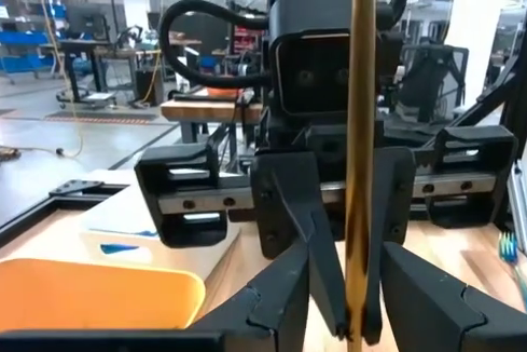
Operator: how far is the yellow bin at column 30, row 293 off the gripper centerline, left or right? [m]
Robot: 0.274 meters left
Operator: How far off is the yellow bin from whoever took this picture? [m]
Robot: 0.318 meters
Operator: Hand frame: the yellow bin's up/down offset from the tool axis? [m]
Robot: 0.136 meters down
